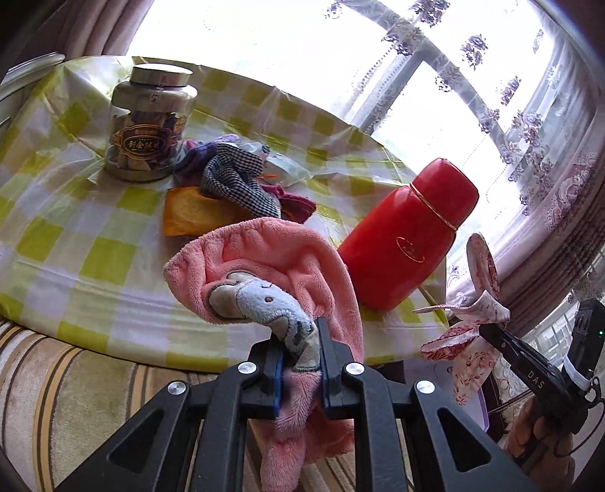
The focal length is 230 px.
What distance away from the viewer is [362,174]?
56.1 cm

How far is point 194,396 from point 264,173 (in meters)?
0.426

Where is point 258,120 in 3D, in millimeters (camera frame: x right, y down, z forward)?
(-103, -362, 513)

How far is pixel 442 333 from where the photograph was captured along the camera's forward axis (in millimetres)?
392

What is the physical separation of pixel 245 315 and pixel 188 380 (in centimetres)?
12.0

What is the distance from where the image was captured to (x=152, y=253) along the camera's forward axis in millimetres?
222

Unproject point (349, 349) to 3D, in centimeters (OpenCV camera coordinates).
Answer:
(2.1, 3.7, 9.2)

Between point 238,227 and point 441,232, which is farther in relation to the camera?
point 441,232

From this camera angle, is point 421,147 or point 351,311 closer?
point 351,311

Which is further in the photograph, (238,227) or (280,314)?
(238,227)

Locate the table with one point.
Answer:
(95, 235)

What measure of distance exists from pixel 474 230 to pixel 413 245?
3.407ft

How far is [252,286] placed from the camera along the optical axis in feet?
0.338

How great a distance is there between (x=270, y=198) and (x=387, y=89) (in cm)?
63.8

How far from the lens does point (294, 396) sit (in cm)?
7.9

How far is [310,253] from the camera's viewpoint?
0.137 metres

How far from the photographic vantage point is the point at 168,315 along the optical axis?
0.191 metres

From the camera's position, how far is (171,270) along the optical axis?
109mm
